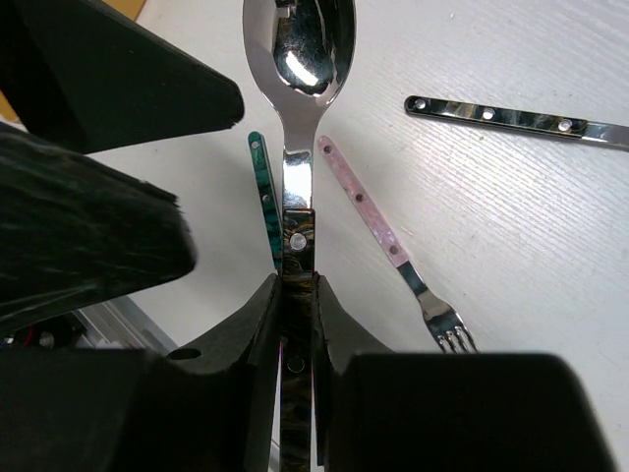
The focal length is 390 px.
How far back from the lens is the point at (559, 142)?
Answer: About 25.3 centimetres
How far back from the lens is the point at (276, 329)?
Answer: About 11.4 centimetres
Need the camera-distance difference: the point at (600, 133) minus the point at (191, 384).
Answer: About 19.5 centimetres
